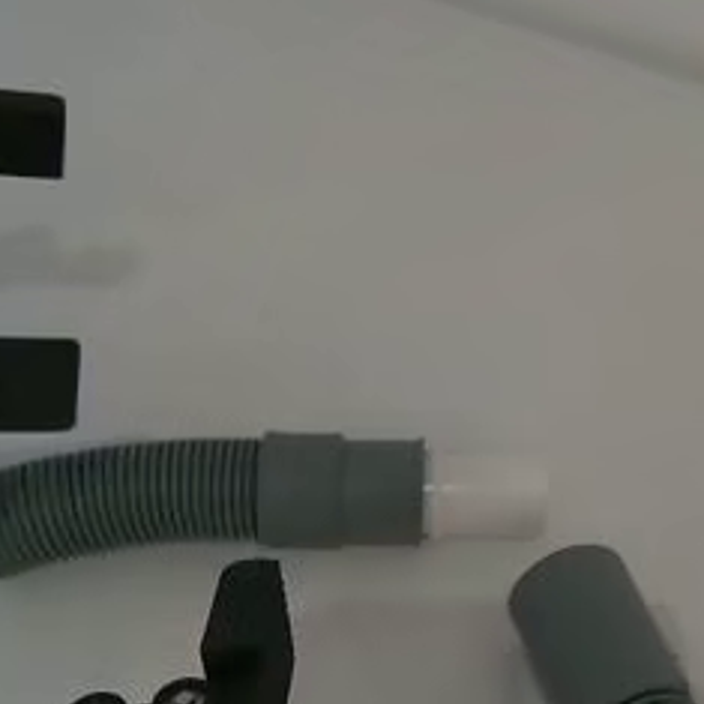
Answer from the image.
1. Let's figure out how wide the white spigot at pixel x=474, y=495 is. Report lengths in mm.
approx. 20 mm
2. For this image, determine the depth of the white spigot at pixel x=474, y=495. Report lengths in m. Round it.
approx. 0.27 m
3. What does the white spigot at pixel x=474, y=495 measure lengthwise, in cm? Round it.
approx. 3 cm
